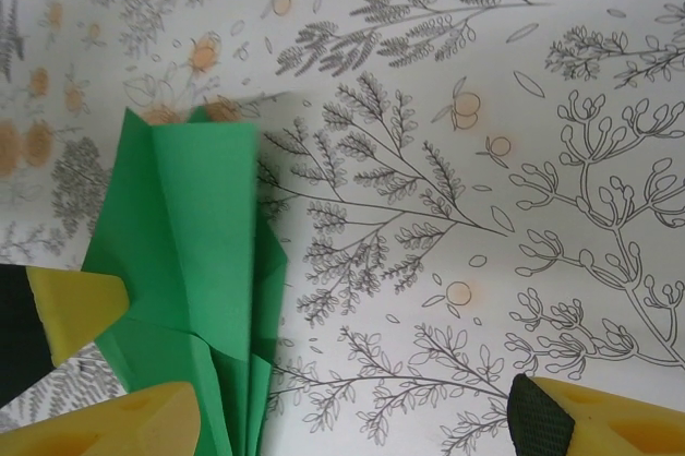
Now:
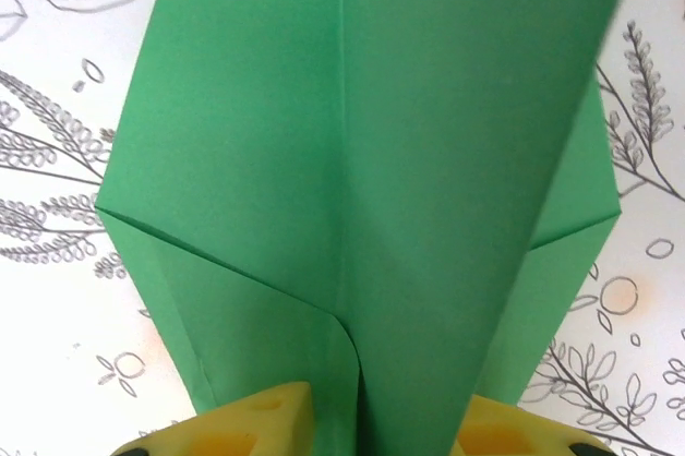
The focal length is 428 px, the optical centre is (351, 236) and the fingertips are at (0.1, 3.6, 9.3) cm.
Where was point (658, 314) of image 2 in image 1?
[489, 303]
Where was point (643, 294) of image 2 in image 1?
[474, 290]
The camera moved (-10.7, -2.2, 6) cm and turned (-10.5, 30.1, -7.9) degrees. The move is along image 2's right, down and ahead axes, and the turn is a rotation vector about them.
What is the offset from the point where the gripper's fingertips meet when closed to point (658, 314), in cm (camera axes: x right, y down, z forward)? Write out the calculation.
Same point in image 1: (489, 303)
Lens distortion: small
Without the rotation = (489, 303) rotated by (10.5, -30.1, 7.9) degrees = (253, 224)
Shift in x = 253 - 658 = -405 px
Pixels from centre = 253 - 351 = -98 px
Depth = (focal length * move right - pixels from centre * move ahead) / shift = (428 * (-10.7) - (-98) * 6) / (-405) = (-4579.6 - (-588)) / (-405) = -3991.6 / (-405) = 9.9 cm
Right of the camera = (x - centre x) * depth / focal length = (658 - 351) * 9.9 / 428 = 7.1 cm
Down from the camera = (y - centre y) * depth / focal length = (314 - 236) * 9.9 / 428 = 1.8 cm
From the fingertips = (right, down, depth) - fingertips = (7.1, 1.8, 9.9) - (0.1, 3.6, 9.3) = (7.0, -1.8, 0.6) cm
Between the fingers? no
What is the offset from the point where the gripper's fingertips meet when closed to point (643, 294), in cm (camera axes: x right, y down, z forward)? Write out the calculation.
Same point in image 1: (474, 290)
Lens distortion: small
Without the rotation = (474, 290) rotated by (10.5, -30.1, 7.9) degrees = (241, 210)
Shift in x = 241 - 643 = -402 px
Pixels from centre = 241 - 351 = -110 px
Depth = (focal length * move right - pixels from centre * move ahead) / shift = (428 * (-10.7) - (-110) * 6) / (-402) = (-4579.6 - (-660)) / (-402) = -3919.6 / (-402) = 9.8 cm
Right of the camera ~ 6.8 cm
Down from the camera ~ 1.3 cm
From the fingertips = (right, down, depth) - fingertips = (6.8, 1.3, 9.8) - (0.1, 3.6, 9.3) = (6.7, -2.3, 0.5) cm
Between the fingers? no
